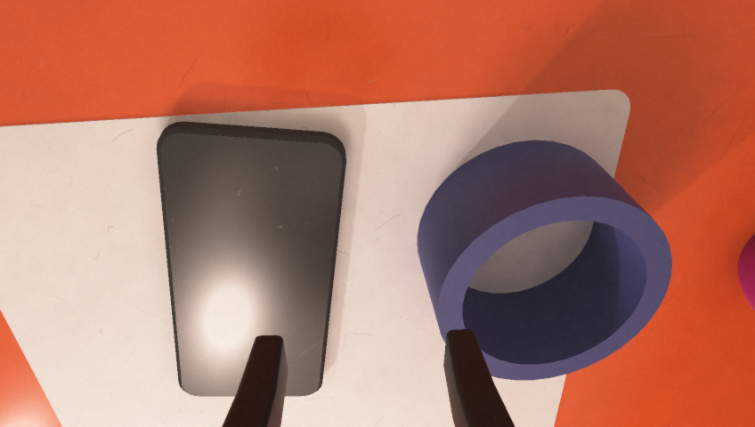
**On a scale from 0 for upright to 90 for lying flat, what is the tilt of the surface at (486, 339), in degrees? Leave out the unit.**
0

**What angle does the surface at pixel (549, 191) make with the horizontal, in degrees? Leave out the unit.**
90

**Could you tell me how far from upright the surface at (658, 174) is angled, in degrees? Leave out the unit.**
90

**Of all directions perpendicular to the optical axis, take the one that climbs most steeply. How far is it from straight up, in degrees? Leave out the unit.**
57

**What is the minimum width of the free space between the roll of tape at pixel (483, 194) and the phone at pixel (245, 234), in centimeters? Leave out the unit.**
3.7

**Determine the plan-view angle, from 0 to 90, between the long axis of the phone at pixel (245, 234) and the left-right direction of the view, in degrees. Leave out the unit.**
83

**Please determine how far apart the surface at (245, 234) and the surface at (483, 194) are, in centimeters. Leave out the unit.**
10.2

